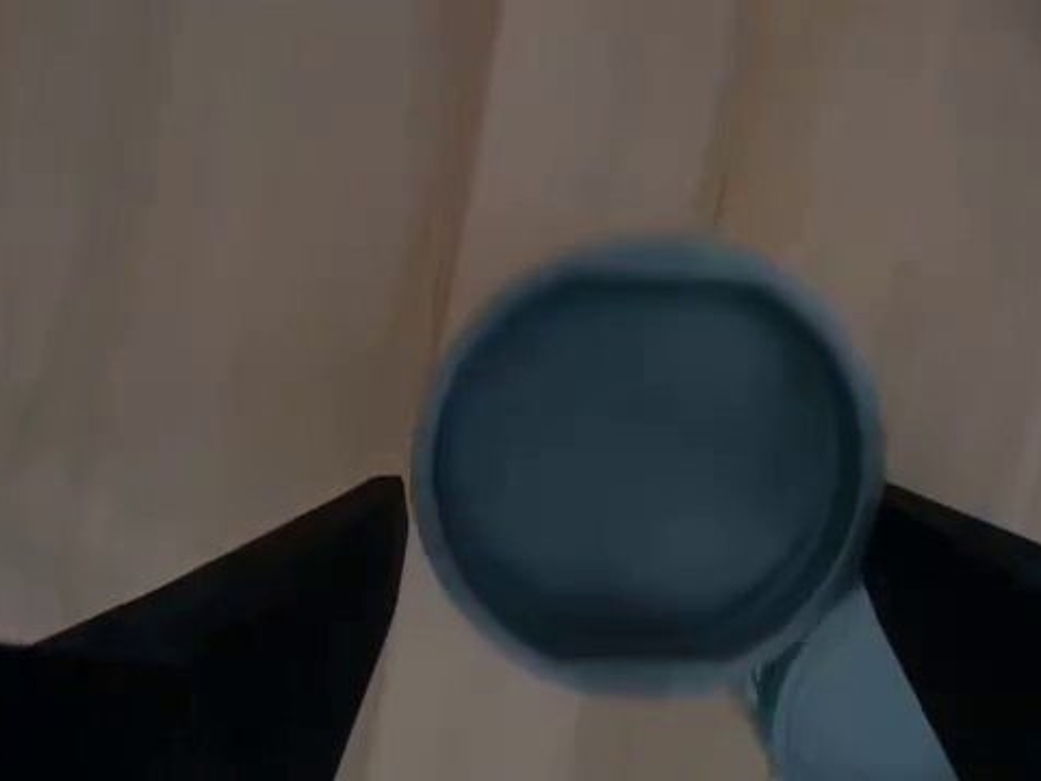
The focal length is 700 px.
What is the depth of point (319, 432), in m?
0.137
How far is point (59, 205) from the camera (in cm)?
12.7
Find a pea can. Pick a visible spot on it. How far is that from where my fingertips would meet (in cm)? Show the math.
Where the fingertips would meet: pixel (644, 519), depth ~ 11.0 cm
Pea can: pixel (638, 454), depth ~ 9.9 cm
Ahead = object depth - fingertip depth = 9.9 - 11.0 = -1.1 cm
Right of the fingertips ~ -0.2 cm
Down from the fingertips ~ -1.1 cm
Straight-line distance = sqrt(ahead**2 + right**2 + down**2) = sqrt((-1.1)**2 + (-0.2)**2 + (-1.1)**2) = 1.6 cm
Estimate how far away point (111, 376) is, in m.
0.132
